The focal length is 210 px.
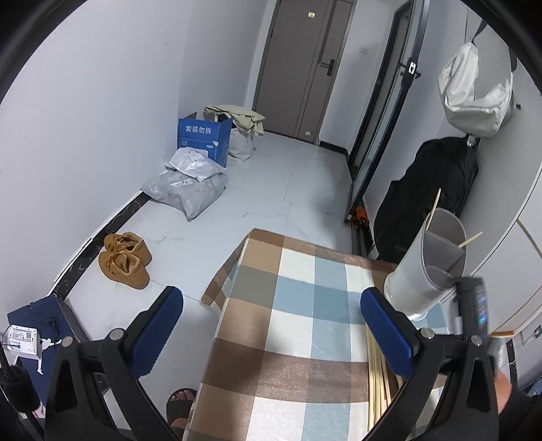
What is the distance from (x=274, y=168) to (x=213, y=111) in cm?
66.2

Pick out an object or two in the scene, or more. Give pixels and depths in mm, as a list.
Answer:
- blue box (203,136): 1092 mm
- black bag (430,190): 442 mm
- holder (427,268): 248 mm

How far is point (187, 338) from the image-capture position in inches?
22.87

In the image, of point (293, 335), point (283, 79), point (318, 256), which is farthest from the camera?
point (283, 79)

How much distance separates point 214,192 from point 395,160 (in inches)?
39.65

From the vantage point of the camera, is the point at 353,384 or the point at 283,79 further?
the point at 283,79

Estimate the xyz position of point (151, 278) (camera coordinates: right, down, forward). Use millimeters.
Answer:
(-462, 184, 700)

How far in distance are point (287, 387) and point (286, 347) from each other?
56 millimetres

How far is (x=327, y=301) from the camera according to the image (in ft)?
1.014

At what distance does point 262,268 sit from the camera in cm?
33.2

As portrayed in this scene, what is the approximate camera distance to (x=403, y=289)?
0.937 feet

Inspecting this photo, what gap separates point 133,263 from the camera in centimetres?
64.3

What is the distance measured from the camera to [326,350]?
246 millimetres

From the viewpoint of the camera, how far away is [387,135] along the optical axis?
0.821 meters

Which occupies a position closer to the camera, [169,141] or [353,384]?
[353,384]

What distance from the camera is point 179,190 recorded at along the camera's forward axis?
3.087 ft

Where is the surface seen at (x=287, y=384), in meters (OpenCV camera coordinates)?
(0.020, 0.186, 0.203)

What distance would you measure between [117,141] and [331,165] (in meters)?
1.803
